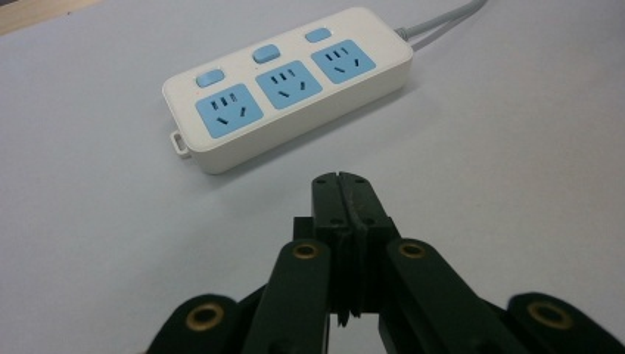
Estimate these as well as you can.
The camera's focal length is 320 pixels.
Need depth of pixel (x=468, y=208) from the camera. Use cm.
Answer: 19.7 cm or so.
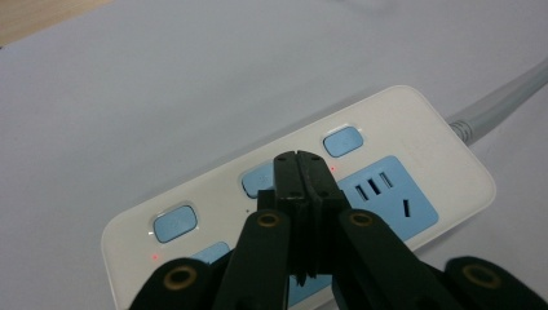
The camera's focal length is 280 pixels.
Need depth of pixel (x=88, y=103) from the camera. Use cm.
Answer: 18.1 cm or so.
